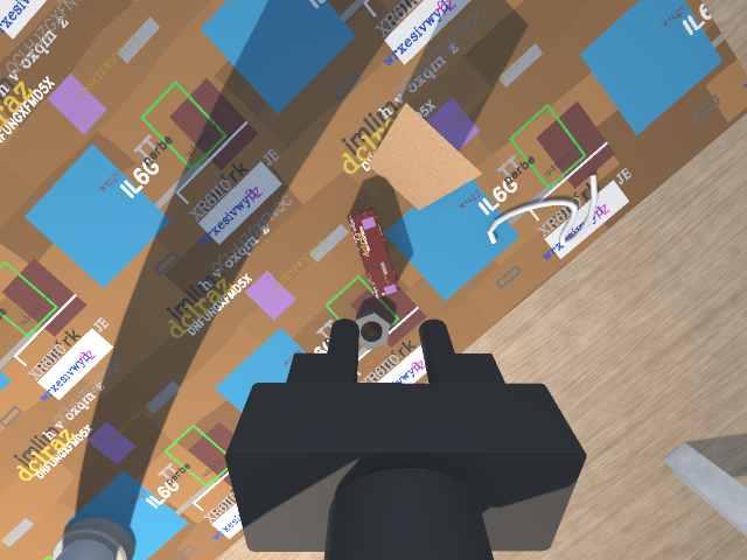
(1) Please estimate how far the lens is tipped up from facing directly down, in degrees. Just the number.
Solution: 12
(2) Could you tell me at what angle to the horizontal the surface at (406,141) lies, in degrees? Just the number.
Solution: 75
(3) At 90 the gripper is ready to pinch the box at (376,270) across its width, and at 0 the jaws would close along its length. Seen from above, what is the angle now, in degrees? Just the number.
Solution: 71
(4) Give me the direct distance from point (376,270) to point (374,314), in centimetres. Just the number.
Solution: 5.7
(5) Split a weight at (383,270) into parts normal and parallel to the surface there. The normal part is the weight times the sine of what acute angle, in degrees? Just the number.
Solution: 90
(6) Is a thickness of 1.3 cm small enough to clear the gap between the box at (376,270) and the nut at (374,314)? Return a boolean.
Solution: True
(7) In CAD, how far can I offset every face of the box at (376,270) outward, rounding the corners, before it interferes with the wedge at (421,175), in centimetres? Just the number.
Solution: 3.1
